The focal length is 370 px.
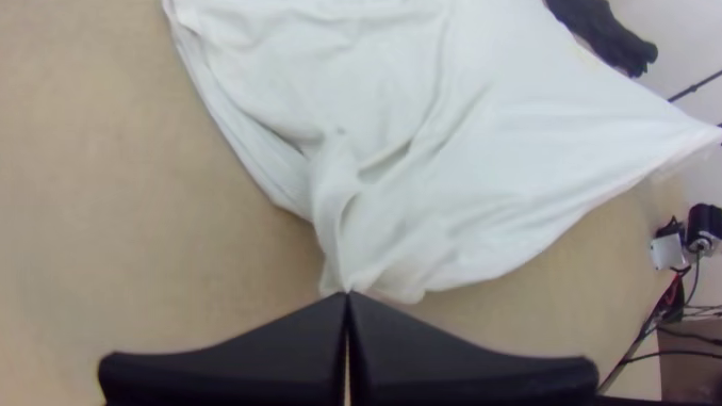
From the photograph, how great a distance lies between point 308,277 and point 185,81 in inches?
8.10

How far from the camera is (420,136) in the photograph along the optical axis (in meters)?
0.341

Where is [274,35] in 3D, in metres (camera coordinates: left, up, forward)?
(0.086, 0.168, 0.335)

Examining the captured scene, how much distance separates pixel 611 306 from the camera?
0.411 metres

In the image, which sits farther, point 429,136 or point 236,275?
point 429,136

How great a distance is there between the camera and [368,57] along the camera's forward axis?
1.189 feet

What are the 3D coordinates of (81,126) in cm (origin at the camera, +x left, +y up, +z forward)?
(24.4, 6.8, 24.9)

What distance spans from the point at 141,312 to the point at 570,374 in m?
0.282

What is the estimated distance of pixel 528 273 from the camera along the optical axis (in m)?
0.366

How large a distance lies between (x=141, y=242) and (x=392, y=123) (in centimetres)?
23.7

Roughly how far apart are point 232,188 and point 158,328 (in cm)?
12.8

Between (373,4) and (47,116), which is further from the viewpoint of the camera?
(373,4)

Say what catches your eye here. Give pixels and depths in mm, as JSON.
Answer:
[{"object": "t-shirt", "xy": [392, 124], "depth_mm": 326}]

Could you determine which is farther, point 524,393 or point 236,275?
point 236,275

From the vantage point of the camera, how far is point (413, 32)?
384 millimetres

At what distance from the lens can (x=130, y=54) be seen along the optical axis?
28.0cm

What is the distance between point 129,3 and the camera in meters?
0.291

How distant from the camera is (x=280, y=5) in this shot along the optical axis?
340 millimetres
